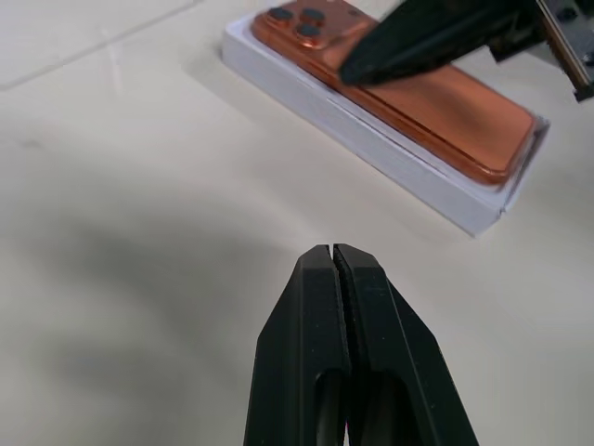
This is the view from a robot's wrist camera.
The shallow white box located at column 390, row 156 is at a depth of 7.4 inches.
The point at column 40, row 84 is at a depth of 7.5 inches.
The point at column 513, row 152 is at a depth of 7.0 inches.
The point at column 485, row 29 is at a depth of 5.8 inches.
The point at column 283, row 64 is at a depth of 7.8 inches.
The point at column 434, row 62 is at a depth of 6.3 inches.
